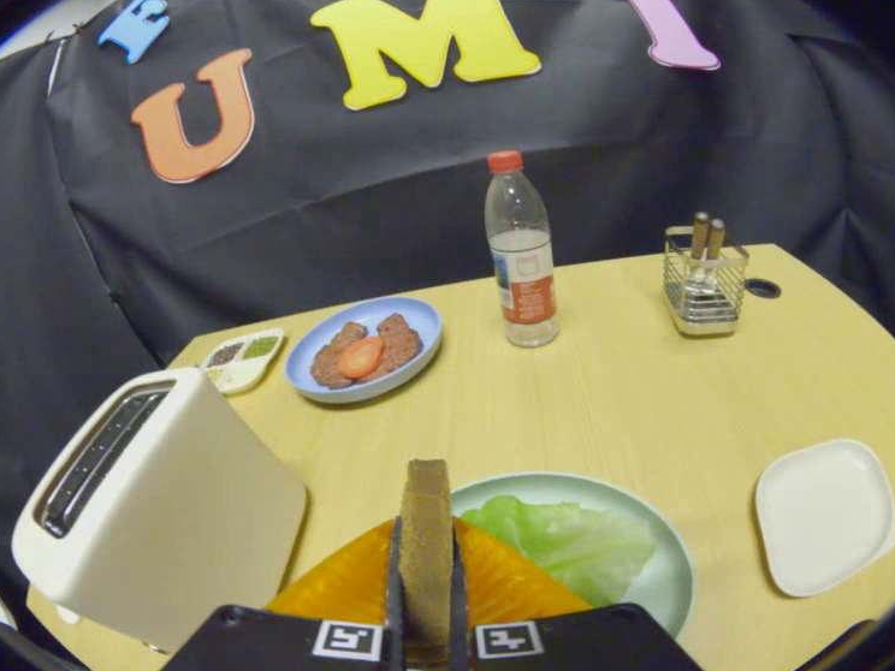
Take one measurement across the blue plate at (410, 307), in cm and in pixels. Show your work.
Real size ≈ 20.9 cm
Opposite edges: (288, 379), (440, 322)
Size in the image = √((440 - 288)² + (379 - 322)²) = 162 px
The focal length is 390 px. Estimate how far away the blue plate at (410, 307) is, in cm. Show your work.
Distance from the camera = focal length × real size / size in the image = 390 × 20.9 / 162 = 50.3 cm
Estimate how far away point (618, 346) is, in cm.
38.5
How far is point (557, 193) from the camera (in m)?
0.61
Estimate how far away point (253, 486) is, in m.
0.23
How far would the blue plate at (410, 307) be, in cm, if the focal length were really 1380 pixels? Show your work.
Distance from the camera = focal length × real size / size in the image = 1380 × 20.9 / 162 = 178.0 cm
